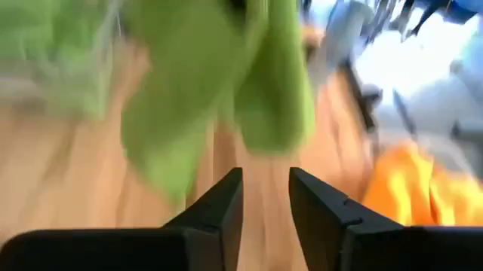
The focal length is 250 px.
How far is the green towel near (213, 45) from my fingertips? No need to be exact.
7 cm
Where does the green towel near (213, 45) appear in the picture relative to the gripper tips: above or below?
Above
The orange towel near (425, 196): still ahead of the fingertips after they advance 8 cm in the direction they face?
Yes
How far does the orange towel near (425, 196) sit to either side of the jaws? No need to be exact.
22 cm right
